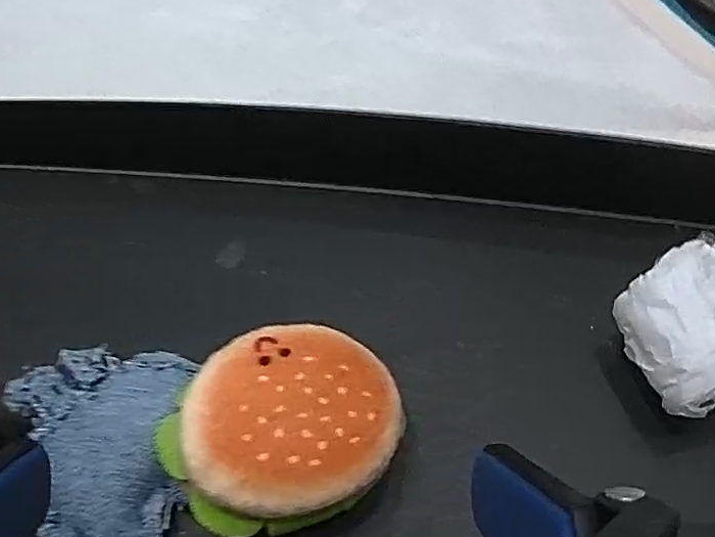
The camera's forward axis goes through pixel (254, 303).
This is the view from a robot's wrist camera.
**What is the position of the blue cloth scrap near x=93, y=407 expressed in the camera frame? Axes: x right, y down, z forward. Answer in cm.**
-4.7, 4.0, 20.9

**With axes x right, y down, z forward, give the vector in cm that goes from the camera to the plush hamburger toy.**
0.6, 3.8, 18.2

